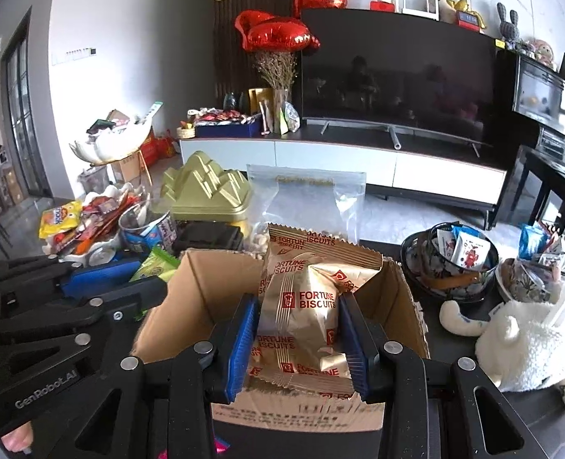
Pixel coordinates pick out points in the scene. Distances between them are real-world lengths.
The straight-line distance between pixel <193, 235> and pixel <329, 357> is 36.7 cm.
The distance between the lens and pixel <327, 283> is 10.8 cm.
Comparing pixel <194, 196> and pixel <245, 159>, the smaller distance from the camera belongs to pixel <194, 196>.
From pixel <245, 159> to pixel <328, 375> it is 141.0 cm.
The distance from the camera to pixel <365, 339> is 8.2 cm.
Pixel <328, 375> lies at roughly 9.7 cm from the camera.
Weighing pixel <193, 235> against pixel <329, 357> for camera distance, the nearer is pixel <329, 357>.
